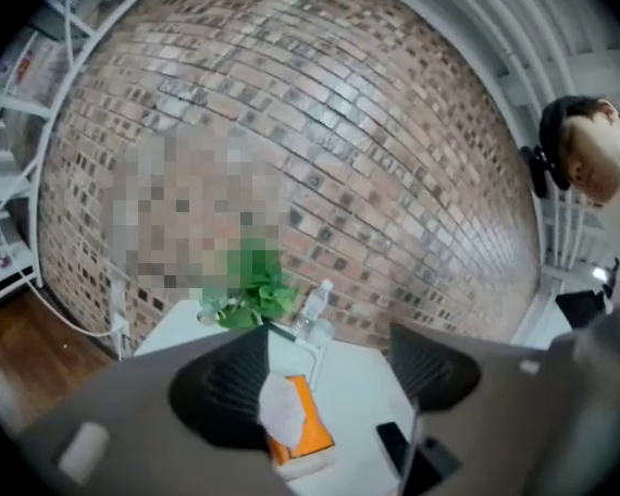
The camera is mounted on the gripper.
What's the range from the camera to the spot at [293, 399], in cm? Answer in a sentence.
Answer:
The z-distance from the camera to the spot at [293, 399] is 29.0 centimeters.
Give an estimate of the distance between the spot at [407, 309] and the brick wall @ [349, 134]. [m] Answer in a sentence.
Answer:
From the spot at [407, 309] to the brick wall @ [349, 134] it is 0.696 meters.
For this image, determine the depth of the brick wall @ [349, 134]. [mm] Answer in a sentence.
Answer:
From the viewpoint of this photo, the brick wall @ [349, 134] is 407 millimeters away.
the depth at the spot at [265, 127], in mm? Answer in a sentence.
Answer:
In camera coordinates, the spot at [265, 127] has a depth of 374 millimeters.
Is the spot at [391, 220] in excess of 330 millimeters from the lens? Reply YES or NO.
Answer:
YES
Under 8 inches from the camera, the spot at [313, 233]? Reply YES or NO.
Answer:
NO
